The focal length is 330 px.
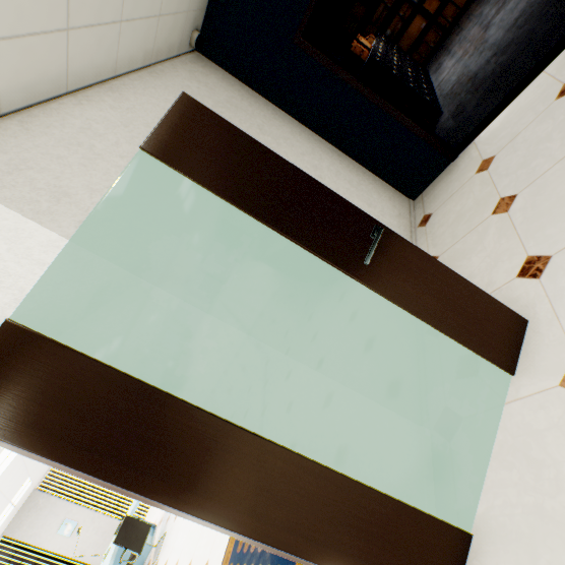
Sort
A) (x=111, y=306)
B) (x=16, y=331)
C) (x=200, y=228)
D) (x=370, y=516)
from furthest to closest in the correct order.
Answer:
(x=200, y=228) > (x=111, y=306) > (x=370, y=516) > (x=16, y=331)

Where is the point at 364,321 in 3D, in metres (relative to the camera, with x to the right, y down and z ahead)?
(0.58, 0.28, 2.28)

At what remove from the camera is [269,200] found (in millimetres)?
1425

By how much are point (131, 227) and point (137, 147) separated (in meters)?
0.73

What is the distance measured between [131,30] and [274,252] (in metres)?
1.95

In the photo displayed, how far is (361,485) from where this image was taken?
1.34 meters

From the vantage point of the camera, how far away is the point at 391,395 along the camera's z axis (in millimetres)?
1995

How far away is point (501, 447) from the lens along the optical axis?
1.52 m

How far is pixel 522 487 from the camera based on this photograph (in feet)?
4.45

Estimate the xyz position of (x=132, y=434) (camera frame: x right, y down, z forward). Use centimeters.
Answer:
(-52, 53, 116)

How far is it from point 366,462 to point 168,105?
2.92 meters

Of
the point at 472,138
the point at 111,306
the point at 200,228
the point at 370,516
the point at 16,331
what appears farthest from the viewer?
the point at 472,138

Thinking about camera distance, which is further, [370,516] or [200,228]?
[200,228]

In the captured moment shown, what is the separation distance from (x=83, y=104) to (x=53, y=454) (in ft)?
7.10

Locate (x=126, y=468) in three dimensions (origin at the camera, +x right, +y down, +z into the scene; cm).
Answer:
(-53, 63, 114)

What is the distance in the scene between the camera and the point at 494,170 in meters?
2.75

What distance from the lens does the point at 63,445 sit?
1.10 metres

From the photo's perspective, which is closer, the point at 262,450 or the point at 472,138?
the point at 262,450

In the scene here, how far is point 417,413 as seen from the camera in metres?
2.01

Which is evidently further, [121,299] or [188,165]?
[121,299]

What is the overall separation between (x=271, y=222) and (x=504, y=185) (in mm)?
2189

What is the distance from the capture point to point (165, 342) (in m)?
1.54

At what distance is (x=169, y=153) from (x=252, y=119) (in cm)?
220
